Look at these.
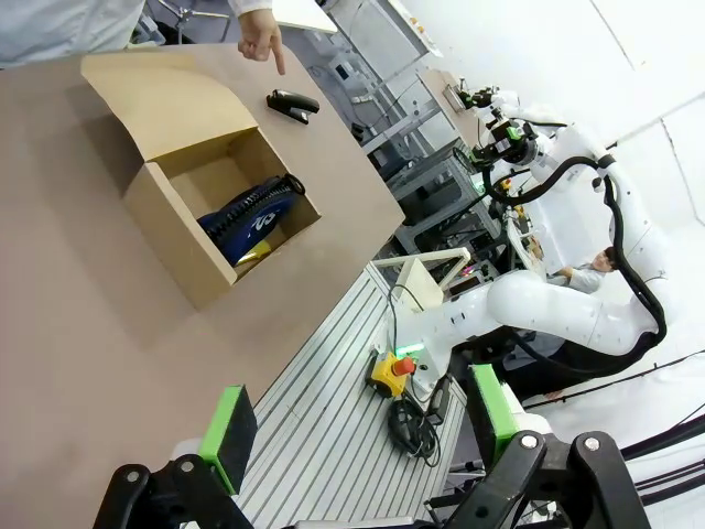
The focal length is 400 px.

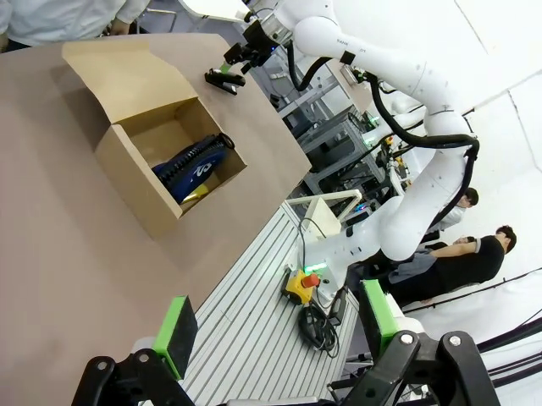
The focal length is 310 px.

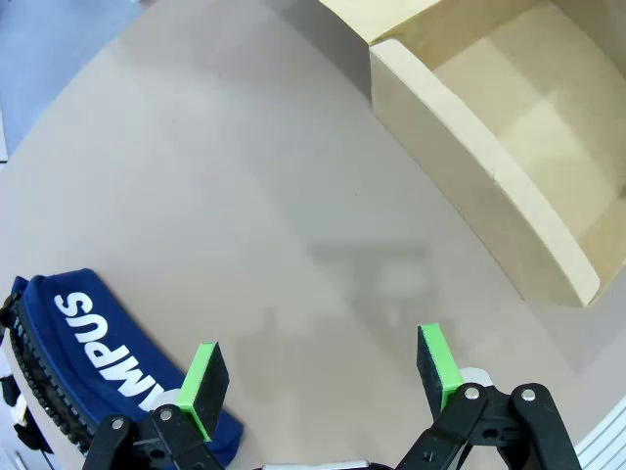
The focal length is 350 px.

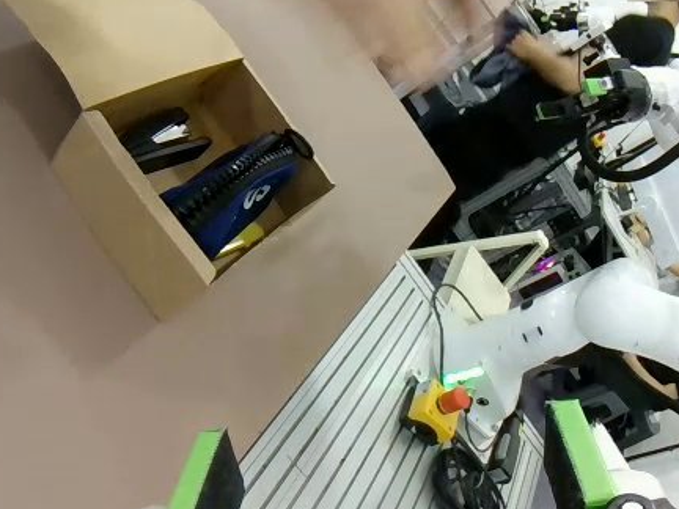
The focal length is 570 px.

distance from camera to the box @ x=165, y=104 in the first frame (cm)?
approximately 46.7cm
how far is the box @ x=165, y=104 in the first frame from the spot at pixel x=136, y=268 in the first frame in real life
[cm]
approximately 22.5cm
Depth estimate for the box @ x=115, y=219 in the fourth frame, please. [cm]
approximately 46.3cm
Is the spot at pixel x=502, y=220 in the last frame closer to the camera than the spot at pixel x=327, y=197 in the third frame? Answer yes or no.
no
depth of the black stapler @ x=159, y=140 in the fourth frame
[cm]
approximately 55.8cm
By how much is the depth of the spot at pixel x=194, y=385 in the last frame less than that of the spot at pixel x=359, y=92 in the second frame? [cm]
198.4cm
